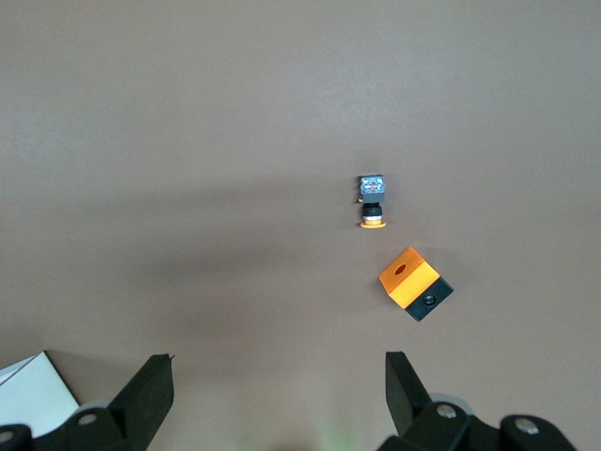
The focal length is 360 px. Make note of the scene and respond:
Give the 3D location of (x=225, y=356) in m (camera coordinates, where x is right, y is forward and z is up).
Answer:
(-0.133, 0.630, -0.225)

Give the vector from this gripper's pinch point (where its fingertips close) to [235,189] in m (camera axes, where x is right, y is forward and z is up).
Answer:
(-0.093, 0.396, 0.118)

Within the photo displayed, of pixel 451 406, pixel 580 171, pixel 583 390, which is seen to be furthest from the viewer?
pixel 583 390

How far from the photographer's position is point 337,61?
1.688 ft

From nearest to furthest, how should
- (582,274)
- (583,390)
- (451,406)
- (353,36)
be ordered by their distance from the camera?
(451,406), (353,36), (582,274), (583,390)

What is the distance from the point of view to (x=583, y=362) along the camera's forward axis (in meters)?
0.632

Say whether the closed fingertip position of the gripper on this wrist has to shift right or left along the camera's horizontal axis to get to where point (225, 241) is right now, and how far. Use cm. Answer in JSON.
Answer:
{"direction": "left", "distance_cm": 11.1}

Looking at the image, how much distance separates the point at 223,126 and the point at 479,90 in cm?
37.6

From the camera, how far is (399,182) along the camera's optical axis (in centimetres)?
55.6

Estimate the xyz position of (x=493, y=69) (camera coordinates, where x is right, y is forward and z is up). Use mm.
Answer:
(274, 516, 225)

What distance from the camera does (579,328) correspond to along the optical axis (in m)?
0.615

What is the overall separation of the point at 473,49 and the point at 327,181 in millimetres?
278

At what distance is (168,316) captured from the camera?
612 mm

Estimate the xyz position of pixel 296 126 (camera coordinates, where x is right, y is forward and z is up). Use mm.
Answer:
(-9, 537, 149)

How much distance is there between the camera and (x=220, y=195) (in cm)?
56.2

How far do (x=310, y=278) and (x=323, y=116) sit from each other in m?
0.255

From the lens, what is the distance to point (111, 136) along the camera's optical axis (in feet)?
1.774

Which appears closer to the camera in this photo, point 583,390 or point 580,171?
point 580,171

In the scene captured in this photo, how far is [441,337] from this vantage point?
2.036ft

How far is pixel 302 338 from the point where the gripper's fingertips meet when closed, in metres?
0.476

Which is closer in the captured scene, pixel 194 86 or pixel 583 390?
pixel 194 86

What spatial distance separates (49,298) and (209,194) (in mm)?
332

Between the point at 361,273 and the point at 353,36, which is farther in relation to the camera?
the point at 361,273

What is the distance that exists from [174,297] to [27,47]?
0.421m

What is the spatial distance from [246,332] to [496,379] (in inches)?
17.71

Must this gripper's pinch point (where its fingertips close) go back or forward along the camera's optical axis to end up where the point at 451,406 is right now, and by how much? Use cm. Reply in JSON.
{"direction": "back", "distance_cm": 5.6}

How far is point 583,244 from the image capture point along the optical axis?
0.579 meters
